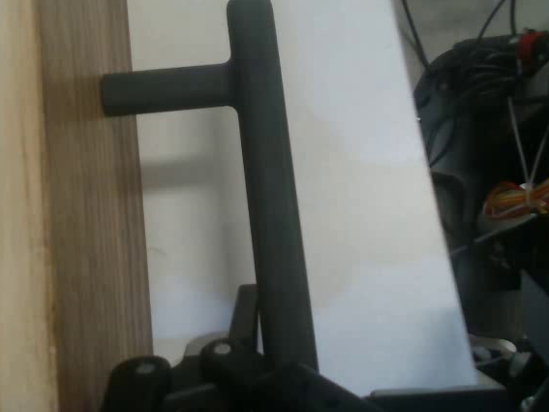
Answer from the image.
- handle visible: Yes.
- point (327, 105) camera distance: 10.1 inches.
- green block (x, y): Not in frame.
